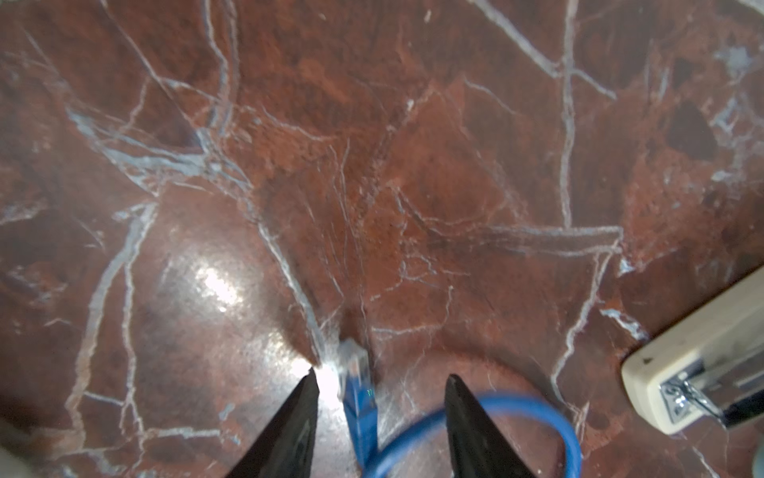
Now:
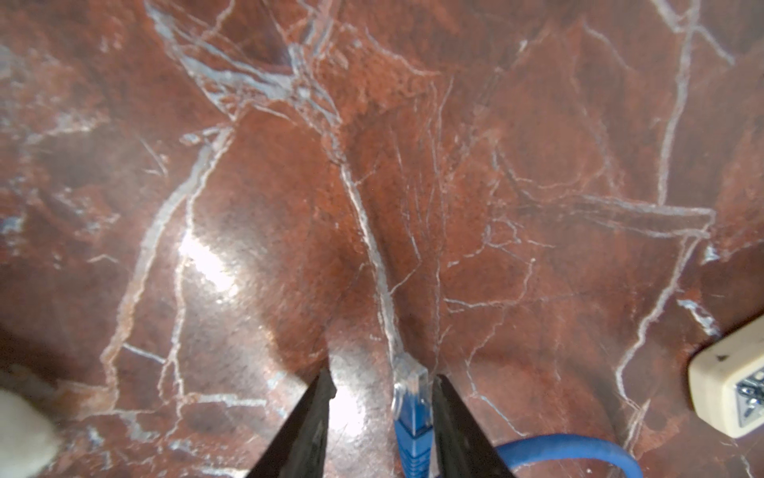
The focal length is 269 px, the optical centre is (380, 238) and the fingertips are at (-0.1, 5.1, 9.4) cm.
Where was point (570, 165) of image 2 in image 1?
[473, 201]
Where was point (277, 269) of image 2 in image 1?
[213, 316]
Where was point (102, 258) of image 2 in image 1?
[56, 321]
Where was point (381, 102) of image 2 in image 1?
[287, 167]
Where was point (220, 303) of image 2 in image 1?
[166, 350]
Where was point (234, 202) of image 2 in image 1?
[167, 264]
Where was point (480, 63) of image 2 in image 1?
[372, 124]
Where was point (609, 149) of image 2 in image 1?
[509, 184]
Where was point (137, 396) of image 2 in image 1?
[102, 436]
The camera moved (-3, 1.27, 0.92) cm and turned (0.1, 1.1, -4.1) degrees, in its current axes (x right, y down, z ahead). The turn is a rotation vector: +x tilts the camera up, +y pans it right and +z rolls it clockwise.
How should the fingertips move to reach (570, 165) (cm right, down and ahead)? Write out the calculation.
Match in image 1: (473, 201)
Lens distortion: small
With the camera's turn undone = (473, 201) rotated by (-0.1, -1.1, 4.1) degrees = (470, 208)
Parallax in x = 470 - 570 = -100 px
Pixels from centre = 470 - 380 = 90 px
Depth = (focal length × move right - pixels from centre × move ahead) / parallax = (269 × (-3) - 90 × 0.92) / (-100) = (-807 - 82.8) / (-100) = -889.8 / (-100) = 8.9 cm
Right of the camera = (x - centre x) × depth / focal length = (570 - 380) × 8.9 / 269 = 6.3 cm
Down from the camera = (y - centre y) × depth / focal length = (165 - 238) × 8.9 / 269 = -2.4 cm
Offset = (right, down, depth) - fingertips = (6.3, -2.4, 8.9) - (-0.1, 5.1, 9.4) = (6.4, -7.5, -0.5) cm
Would closing now pinch that exact spot? no
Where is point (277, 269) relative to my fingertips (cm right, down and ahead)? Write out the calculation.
Match in image 1: (213, 316)
Lens distortion: small
With the camera's turn undone = (213, 316) rotated by (-0.1, -1.1, 4.1) degrees = (200, 305)
Parallax in x = 200 - 277 = -77 px
Pixels from centre = 200 - 380 = -180 px
Depth = (focal length × move right - pixels from centre × move ahead) / parallax = (269 × (-3) - (-180) × 0.92) / (-77) = (-807 - (-165.6)) / (-77) = -641.4 / (-77) = 8.3 cm
Right of the camera = (x - centre x) × depth / focal length = (277 - 380) × 8.3 / 269 = -3.2 cm
Down from the camera = (y - centre y) × depth / focal length = (269 - 238) × 8.3 / 269 = 1.0 cm
Offset = (right, down, depth) - fingertips = (-3.2, 1.0, 8.3) - (-0.1, 5.1, 9.4) = (-3.1, -4.1, -1.1) cm
Would closing now pinch that exact spot? no
